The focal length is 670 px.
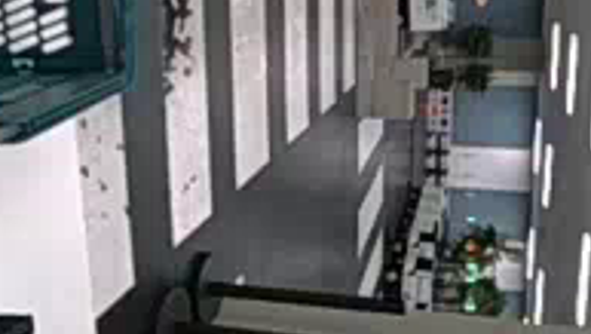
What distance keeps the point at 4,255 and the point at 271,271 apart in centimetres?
351.1

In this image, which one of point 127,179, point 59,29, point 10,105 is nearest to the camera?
point 10,105

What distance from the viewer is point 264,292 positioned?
2923 mm

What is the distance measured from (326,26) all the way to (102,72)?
478.7 cm

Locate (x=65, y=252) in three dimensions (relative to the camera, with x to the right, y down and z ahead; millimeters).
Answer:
(-222, 82, 644)

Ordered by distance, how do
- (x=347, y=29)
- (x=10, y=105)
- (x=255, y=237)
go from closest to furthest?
(x=10, y=105), (x=255, y=237), (x=347, y=29)

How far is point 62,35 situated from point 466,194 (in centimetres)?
1387.9

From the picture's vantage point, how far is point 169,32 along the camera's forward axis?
2.494 meters

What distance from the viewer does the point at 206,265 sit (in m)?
2.991

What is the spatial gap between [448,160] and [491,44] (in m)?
2.526

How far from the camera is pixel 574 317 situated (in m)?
8.781

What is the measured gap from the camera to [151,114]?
2.400m

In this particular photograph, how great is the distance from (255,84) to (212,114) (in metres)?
0.605

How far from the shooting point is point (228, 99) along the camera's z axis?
314.6 centimetres

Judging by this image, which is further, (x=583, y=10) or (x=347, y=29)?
(x=583, y=10)

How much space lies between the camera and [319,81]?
4.969 metres

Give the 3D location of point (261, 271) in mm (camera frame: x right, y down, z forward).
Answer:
(-196, 593, 3888)

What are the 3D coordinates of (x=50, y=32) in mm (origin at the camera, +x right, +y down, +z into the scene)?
(-163, -90, 433)

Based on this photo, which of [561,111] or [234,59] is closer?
[234,59]

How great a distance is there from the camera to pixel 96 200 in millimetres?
2096

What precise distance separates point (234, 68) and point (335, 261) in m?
3.181

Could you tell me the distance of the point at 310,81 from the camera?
468.6 cm

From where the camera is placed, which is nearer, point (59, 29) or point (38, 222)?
point (59, 29)
